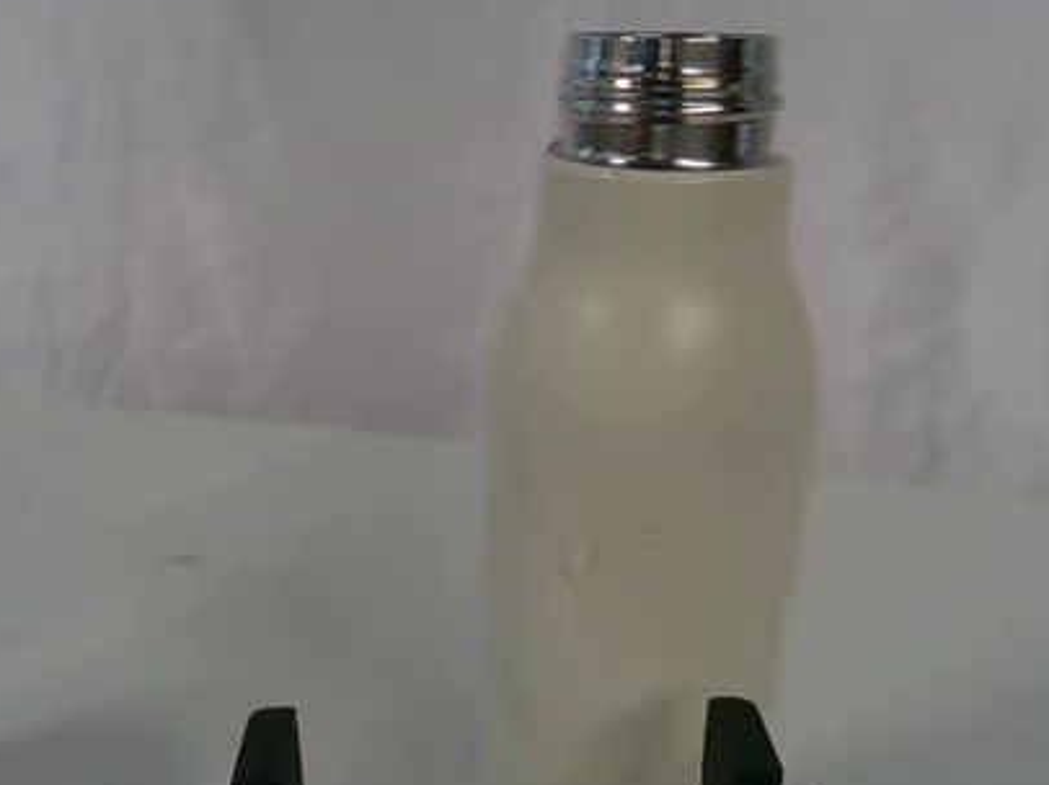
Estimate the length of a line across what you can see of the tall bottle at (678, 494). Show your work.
True size: about 6.3 cm
Endpoints: (488, 473), (799, 508)
Size in the image = sqrt((799 - 488)^2 + (508 - 473)^2) = 313 px
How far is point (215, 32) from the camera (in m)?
0.595
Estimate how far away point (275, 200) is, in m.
0.618
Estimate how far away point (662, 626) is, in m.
0.198
